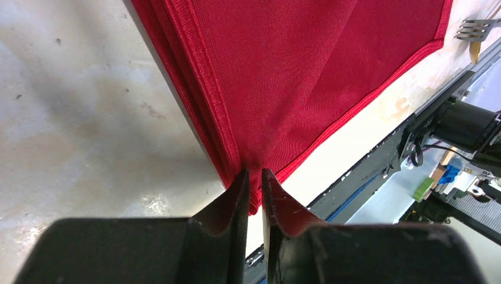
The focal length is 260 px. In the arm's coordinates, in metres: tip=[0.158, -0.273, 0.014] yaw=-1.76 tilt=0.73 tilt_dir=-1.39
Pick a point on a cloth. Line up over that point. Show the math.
Cloth: pixel (279, 65)
Spot straight below the gripper: (248, 169)
Offset right in the image ~ 0.018 m
Offset up in the image ~ 0.060 m
Image right, in the arm's axes = (cos(yaw), sin(yaw)) = (cos(-1.76), sin(-1.76)) = (-0.188, -0.982)
Image up, in the arm's axes = (-sin(yaw), cos(yaw)) = (0.982, -0.188)
Move = offset right * image right + offset up * image up = 0.018 * (-0.188, -0.982) + 0.060 * (0.982, -0.188) = (0.056, -0.029) m
Target = tip + move = (0.158, -0.273) + (0.056, -0.029) = (0.214, -0.302) m
Length of the move = sqrt(0.056**2 + (-0.029)**2) = 0.063 m
Lined up before moving (within 0.02 m)? 0.063 >= 0.02, so no
